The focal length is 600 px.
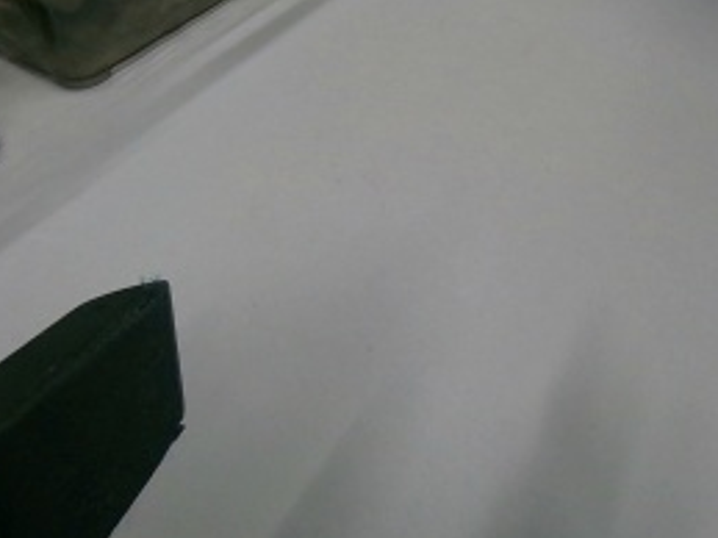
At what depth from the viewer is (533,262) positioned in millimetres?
174

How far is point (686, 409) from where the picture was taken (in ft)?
0.478

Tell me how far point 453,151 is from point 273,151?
60 mm

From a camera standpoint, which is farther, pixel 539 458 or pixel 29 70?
pixel 29 70

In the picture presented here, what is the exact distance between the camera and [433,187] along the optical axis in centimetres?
19.2

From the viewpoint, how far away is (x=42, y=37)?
200mm

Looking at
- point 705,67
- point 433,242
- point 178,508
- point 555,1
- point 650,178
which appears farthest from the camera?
point 555,1

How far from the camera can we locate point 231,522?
0.128m

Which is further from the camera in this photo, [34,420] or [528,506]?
[528,506]

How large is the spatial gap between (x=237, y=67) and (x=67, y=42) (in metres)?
0.055

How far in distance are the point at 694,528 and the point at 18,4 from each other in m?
0.236

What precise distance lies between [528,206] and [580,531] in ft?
0.323

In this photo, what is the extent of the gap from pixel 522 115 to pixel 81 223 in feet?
0.492

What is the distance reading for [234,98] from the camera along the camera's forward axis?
0.706ft

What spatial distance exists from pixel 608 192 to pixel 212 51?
0.506ft

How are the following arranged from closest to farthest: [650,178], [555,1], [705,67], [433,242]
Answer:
1. [433,242]
2. [650,178]
3. [705,67]
4. [555,1]

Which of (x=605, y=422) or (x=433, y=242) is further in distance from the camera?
(x=433, y=242)

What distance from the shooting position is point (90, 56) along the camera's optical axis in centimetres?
20.9

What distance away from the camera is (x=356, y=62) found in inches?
9.14

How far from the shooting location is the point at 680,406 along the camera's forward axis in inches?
5.76

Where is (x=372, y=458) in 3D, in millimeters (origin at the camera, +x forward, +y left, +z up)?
(137, -3, -43)

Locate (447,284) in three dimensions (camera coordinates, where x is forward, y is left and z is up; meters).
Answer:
(0.168, -0.025, -0.004)

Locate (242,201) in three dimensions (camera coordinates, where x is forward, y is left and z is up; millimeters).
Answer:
(185, 34, 20)
